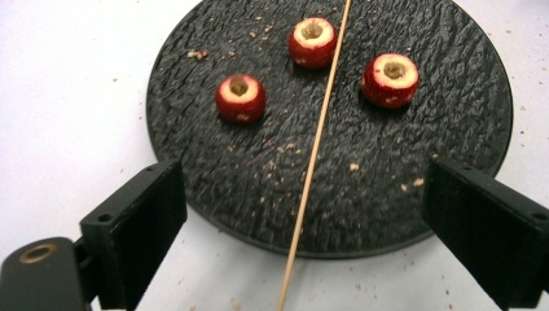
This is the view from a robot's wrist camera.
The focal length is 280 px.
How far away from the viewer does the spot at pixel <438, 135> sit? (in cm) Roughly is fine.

15

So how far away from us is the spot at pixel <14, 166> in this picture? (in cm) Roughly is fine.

18

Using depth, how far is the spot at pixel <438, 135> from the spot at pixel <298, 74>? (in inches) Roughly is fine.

4

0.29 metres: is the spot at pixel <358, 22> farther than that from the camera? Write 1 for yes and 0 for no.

0

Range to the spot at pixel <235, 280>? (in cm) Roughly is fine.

14

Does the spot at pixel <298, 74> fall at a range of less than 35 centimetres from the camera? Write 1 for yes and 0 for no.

1

